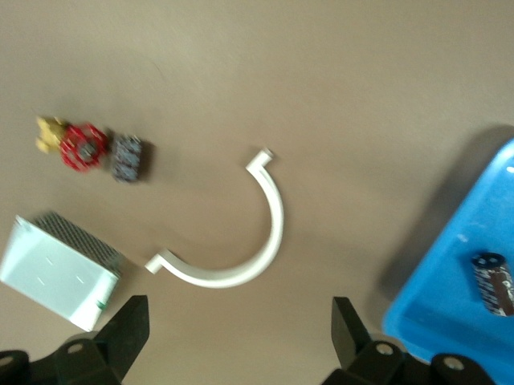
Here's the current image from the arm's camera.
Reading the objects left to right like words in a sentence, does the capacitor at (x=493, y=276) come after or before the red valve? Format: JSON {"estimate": "after"}
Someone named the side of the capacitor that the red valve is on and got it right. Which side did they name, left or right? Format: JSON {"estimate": "left"}
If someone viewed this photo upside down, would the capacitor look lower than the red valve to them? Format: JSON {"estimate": "no"}
